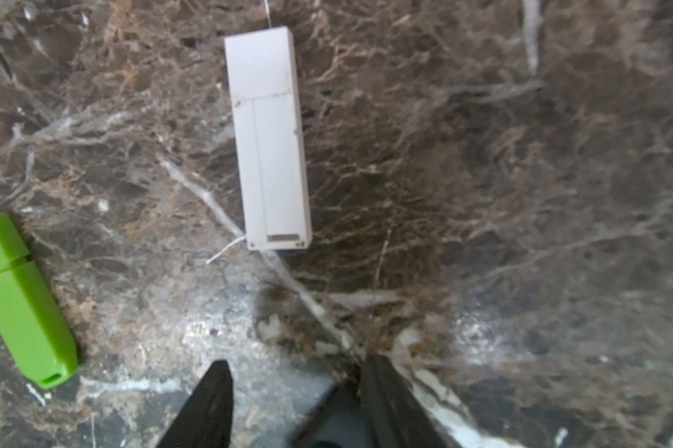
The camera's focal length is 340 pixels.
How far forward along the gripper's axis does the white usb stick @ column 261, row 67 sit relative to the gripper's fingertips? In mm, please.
30 mm
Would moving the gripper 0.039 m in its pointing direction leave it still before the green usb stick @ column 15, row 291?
no
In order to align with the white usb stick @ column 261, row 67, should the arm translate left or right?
left
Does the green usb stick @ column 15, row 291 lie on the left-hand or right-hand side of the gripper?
left
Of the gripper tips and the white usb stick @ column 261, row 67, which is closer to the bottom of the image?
the gripper tips
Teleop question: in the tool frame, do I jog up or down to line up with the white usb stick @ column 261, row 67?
up
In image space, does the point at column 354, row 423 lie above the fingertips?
no
